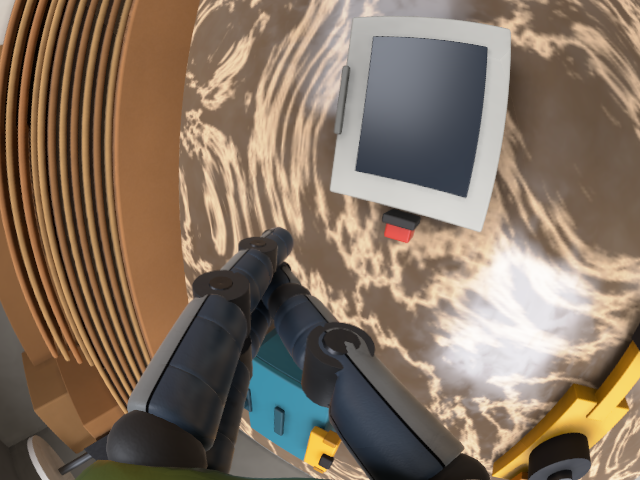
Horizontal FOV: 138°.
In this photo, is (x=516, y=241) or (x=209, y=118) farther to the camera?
(x=209, y=118)

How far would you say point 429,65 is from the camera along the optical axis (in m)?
0.154

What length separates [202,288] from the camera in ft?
0.230

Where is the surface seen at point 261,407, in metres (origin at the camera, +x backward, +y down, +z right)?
(-0.353, 0.262, -0.092)

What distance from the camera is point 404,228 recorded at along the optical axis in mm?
201

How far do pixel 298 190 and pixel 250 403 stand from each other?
336 millimetres

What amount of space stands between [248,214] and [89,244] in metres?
0.677

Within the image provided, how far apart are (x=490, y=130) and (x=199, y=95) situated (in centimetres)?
41.3

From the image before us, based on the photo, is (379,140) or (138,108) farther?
(138,108)

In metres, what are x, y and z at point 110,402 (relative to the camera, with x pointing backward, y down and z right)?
(-0.955, 0.902, -1.163)

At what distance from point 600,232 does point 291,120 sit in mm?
352

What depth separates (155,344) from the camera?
82.5 cm

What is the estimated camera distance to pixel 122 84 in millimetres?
486

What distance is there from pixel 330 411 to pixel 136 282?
0.892m

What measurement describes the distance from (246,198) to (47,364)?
211.3cm

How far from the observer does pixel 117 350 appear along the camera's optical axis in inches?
28.52

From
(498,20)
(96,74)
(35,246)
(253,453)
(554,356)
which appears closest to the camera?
(498,20)

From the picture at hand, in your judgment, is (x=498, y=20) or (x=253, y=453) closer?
(x=498, y=20)

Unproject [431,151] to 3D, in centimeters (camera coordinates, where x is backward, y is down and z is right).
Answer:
(-17.3, -6.4, 8.0)

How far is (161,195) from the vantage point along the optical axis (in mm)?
725

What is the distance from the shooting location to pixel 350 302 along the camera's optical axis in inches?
12.31

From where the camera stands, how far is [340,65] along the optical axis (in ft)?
0.790

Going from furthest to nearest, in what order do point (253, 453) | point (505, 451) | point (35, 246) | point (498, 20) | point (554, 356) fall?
point (253, 453), point (35, 246), point (505, 451), point (554, 356), point (498, 20)
